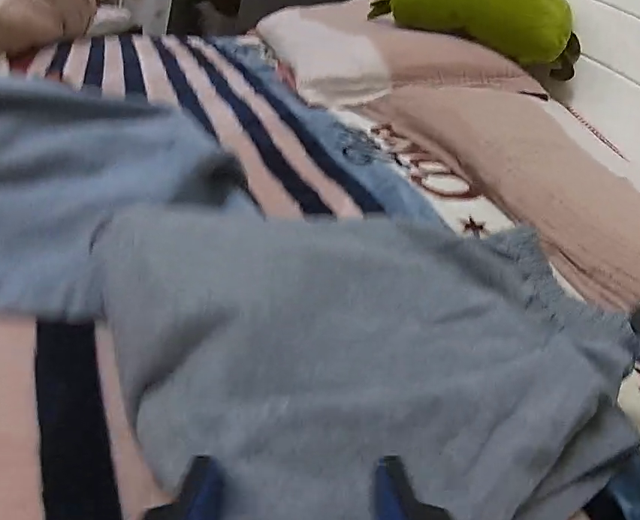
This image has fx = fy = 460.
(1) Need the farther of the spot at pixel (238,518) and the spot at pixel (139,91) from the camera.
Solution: the spot at pixel (139,91)
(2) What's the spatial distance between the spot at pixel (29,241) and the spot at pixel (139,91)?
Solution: 18.3 inches
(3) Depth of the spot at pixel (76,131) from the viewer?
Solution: 10.8 inches
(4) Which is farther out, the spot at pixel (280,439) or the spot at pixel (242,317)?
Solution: the spot at pixel (242,317)
